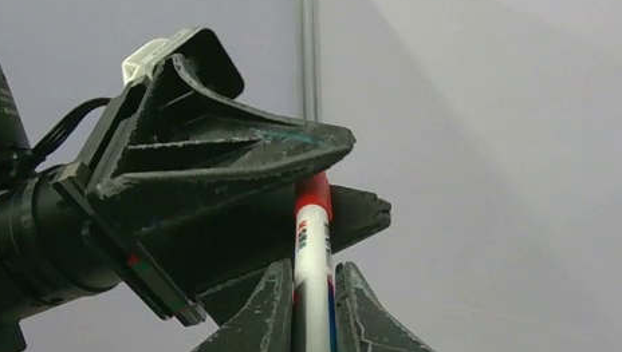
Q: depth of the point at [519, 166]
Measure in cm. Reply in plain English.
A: Depth: 80.6 cm.
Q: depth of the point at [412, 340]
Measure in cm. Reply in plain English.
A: Depth: 9.2 cm.
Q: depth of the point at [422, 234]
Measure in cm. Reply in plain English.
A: Depth: 92.3 cm.
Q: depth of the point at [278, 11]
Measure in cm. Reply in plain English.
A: Depth: 103.2 cm.
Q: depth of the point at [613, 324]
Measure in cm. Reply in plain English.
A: Depth: 72.0 cm.
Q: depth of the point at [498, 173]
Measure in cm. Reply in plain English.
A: Depth: 82.8 cm.
